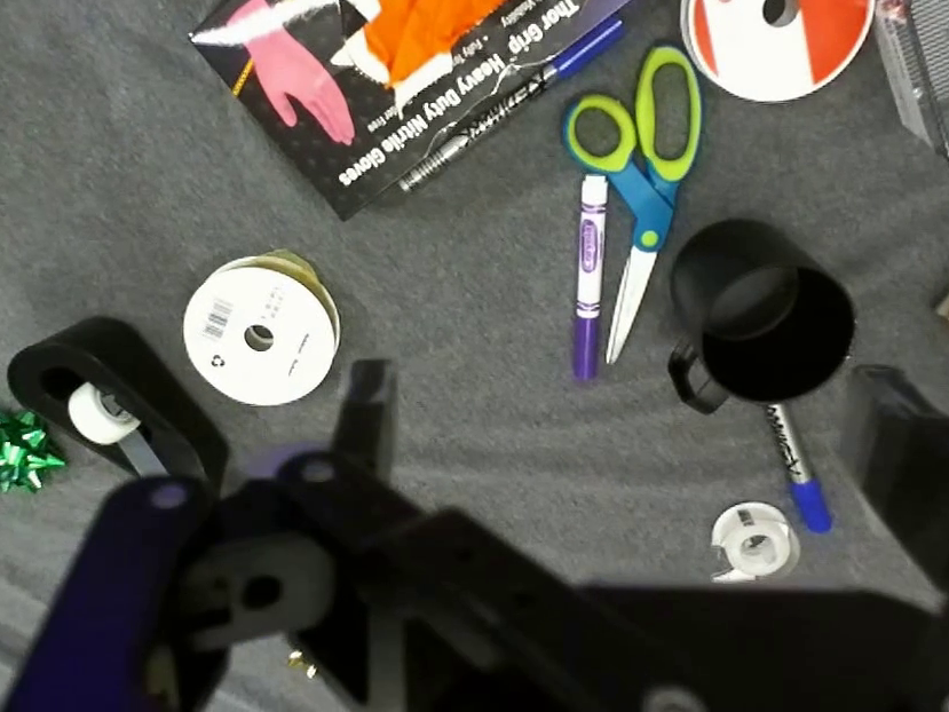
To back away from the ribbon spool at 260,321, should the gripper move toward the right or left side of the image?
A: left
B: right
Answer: B
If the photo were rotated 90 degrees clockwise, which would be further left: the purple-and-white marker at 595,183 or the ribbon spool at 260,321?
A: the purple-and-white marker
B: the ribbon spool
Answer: B
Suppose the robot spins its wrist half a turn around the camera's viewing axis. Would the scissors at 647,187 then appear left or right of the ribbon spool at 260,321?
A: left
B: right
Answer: A
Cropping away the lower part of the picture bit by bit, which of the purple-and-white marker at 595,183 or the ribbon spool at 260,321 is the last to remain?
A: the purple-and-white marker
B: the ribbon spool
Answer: A
